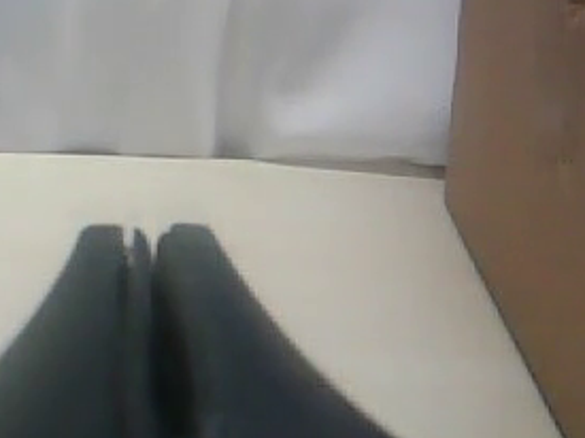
depth of point <441, 83>
Report lengths in inches.
27.1

Estimate depth: point <207, 49>. Report lengths in inches.
25.9

Along the viewing direction, how far away is point <52, 186>, in inches?
25.8

Point <192, 207> — depth, in inches?
25.3

What is the Euclidean distance between point <192, 207> and point <18, 9>, in inches?
6.6

i need the depth for point <54, 162>
Report lengths in inches.
27.0

how far is it point <54, 162> to point <207, 49>
Report lengths in inches.
5.1

Need depth of point <18, 9> from the camera. Report lengths in inches.
25.2

